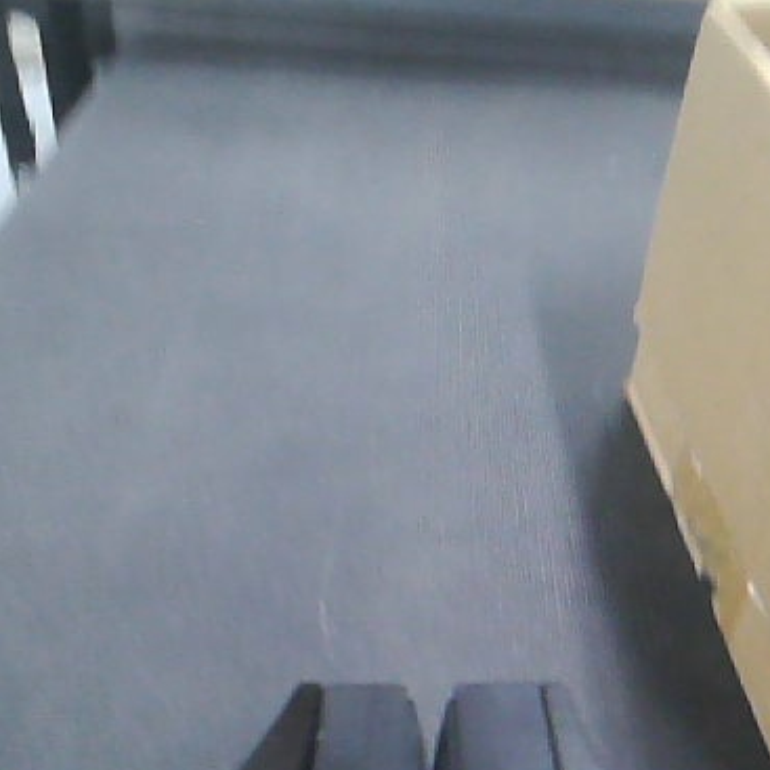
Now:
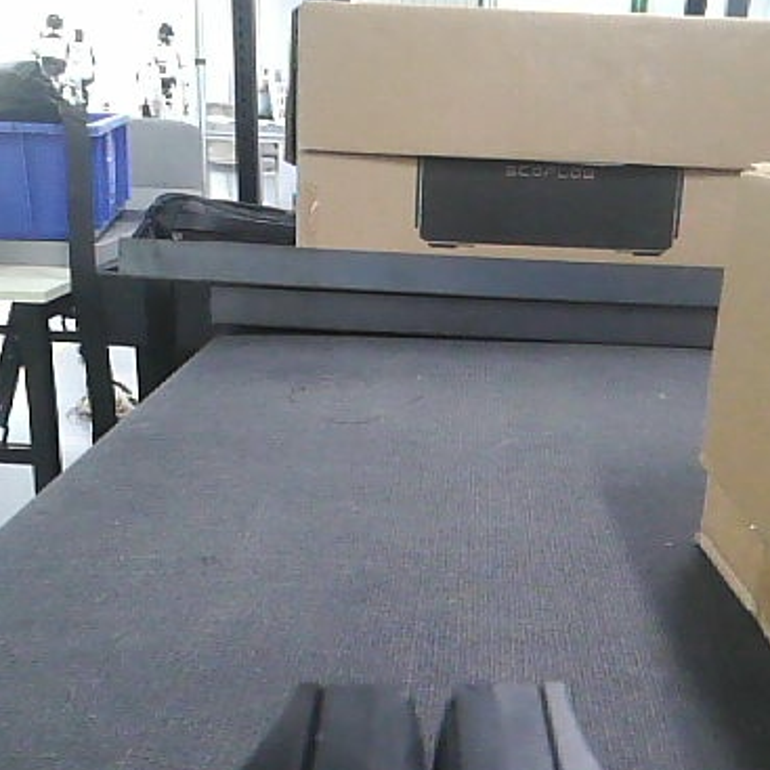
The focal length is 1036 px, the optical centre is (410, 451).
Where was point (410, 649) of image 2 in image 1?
[328, 544]
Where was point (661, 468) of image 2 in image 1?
[599, 278]
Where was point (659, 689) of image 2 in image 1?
[569, 592]
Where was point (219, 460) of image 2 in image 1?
[129, 264]
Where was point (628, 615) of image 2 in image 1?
[547, 493]
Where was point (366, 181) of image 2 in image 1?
out of view
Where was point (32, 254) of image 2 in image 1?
out of view
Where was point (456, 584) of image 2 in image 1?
[378, 452]
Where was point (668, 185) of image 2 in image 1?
out of view
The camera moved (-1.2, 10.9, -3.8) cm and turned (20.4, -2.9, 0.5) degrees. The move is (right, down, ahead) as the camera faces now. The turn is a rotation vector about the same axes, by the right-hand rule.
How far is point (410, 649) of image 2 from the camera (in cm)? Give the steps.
Match in image 1: (328, 544)
Lens distortion: small
With the camera's turn undone = (328, 544) rotated by (-20.4, 2.9, -0.5) degrees = (378, 946)
Parallax in y = 946 - 649 = 297 px
Pixels from centre = 946 - 451 = 495 px
Depth = (focal length * move down - pixels from centre * move ahead) / parallax = (1036 * 10.9 - 495 * (-3.8)) / 297 = (11292.4 - (-1881)) / 297 = 13173.4 / 297 = 44.4 cm
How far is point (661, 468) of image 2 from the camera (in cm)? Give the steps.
Match in image 1: (599, 278)
Lens distortion: small
With the camera's turn undone = (599, 278) rotated by (-20.4, 2.9, -0.5) degrees = (655, 649)
Parallax in y = 649 - 468 = 181 px
Pixels from centre = 649 - 451 = 198 px
Depth = (focal length * move down - pixels from centre * move ahead) / parallax = (1036 * 10.9 - 198 * (-3.8)) / 181 = (11292.4 - (-752.4)) / 181 = 12044.8 / 181 = 66.5 cm
